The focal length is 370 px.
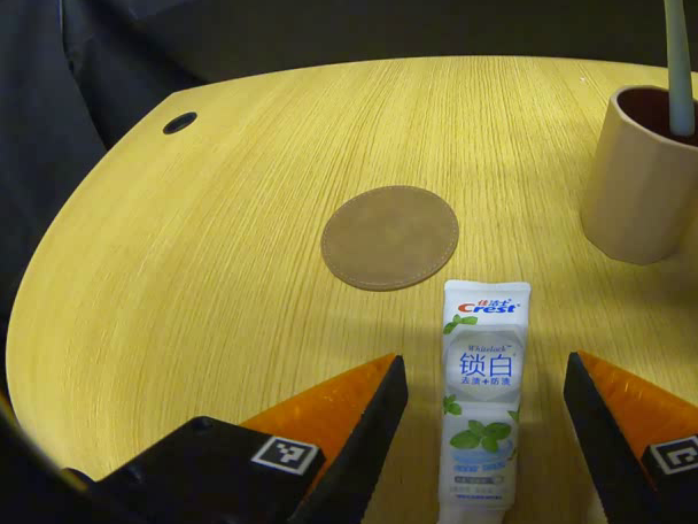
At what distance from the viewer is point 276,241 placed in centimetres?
25.6

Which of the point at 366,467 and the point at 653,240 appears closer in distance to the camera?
the point at 366,467

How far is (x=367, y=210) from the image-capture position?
0.249 m

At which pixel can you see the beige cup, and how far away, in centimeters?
(645, 191), 13.0 centimeters

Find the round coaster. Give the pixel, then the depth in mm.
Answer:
(389, 238), 229 mm

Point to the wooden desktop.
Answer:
[220,254]

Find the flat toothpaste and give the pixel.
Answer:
(482, 403)

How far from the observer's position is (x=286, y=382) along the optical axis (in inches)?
7.48

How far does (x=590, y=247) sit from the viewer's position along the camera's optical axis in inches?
7.23

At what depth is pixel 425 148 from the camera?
0.281 meters

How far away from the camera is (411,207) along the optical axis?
24.1cm

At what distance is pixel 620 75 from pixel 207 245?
0.492m

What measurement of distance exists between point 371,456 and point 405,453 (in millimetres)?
59

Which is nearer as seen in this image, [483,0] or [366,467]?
[366,467]

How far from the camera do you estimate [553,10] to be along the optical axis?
0.294 meters

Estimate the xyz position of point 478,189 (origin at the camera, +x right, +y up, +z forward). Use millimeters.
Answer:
(88, 58, 238)

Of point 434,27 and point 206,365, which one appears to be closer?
point 206,365

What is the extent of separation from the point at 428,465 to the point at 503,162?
23.6cm

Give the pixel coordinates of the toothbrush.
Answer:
(676, 59)

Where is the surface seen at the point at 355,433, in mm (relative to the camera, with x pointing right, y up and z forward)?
(-3, -58, 101)

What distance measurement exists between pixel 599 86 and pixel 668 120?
0.222 metres

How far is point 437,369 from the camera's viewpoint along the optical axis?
0.172m
